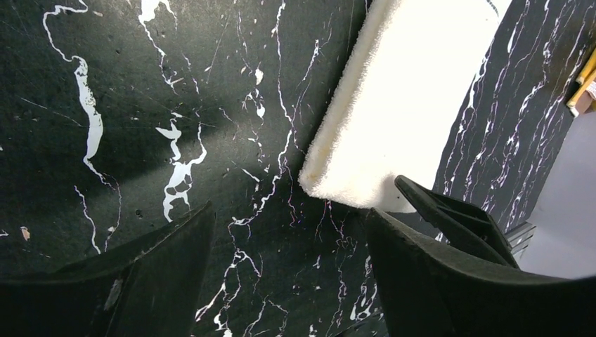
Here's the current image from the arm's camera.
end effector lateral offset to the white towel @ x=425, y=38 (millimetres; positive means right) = 98
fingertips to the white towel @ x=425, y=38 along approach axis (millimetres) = 135
